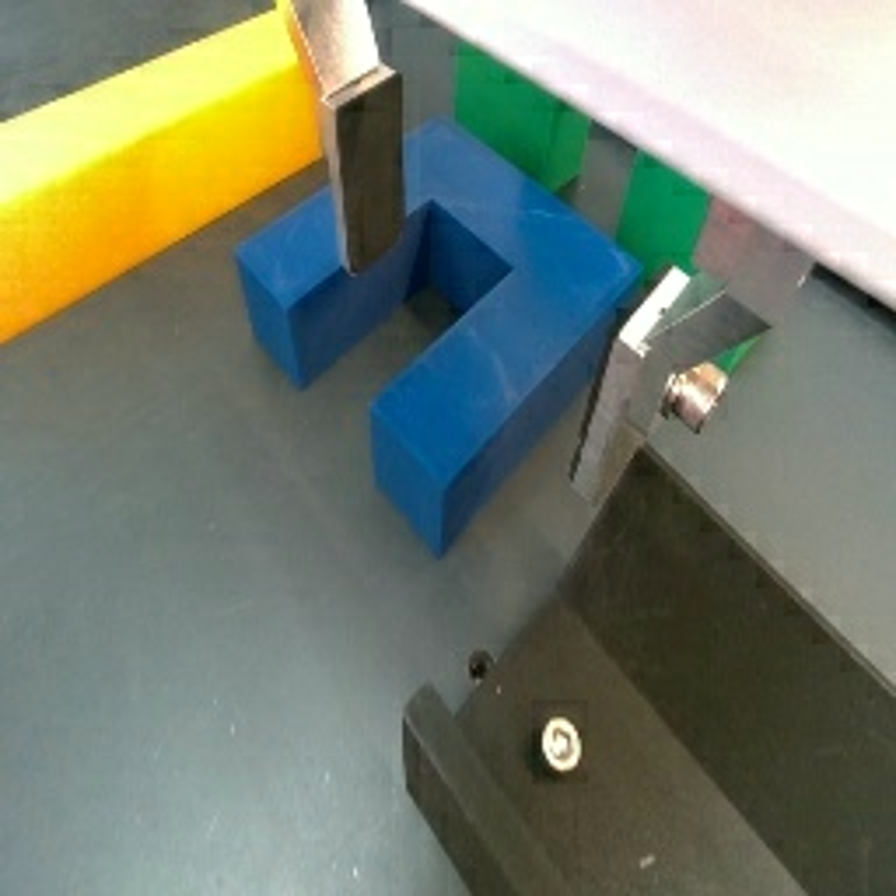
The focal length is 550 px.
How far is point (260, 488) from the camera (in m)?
0.177
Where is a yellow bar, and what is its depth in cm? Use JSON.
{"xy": [99, 180], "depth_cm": 19.7}
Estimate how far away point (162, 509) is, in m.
0.172
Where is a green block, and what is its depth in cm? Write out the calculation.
Position in the image: (544, 134)
Edges: (455, 80), (579, 160)
Size in the image = sqrt((579 - 455)^2 + (160 - 80)^2) = 148 px
Real size: about 6.5 cm
Distance from the camera = focal length * real size / size in the image = 550 * 6.5 / 148 = 24.2 cm
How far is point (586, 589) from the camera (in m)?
0.152
